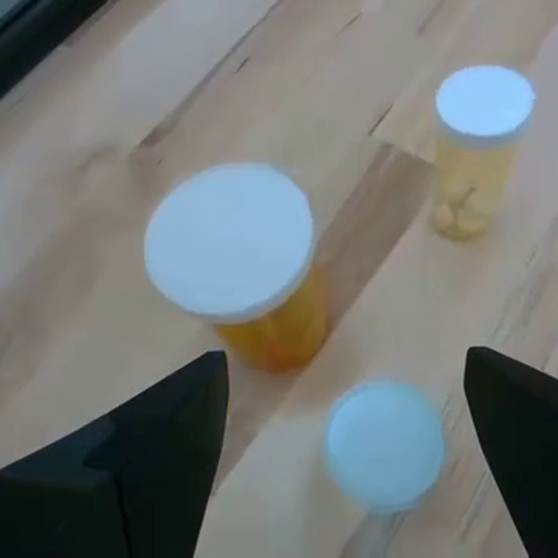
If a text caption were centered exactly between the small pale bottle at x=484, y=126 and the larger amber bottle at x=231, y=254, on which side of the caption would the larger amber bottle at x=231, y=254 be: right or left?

left

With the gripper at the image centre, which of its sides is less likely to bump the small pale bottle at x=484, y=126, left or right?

left

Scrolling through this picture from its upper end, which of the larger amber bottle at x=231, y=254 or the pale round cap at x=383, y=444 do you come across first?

the larger amber bottle

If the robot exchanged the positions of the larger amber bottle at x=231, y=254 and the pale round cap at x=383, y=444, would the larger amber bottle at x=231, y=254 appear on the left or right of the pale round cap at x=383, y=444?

right

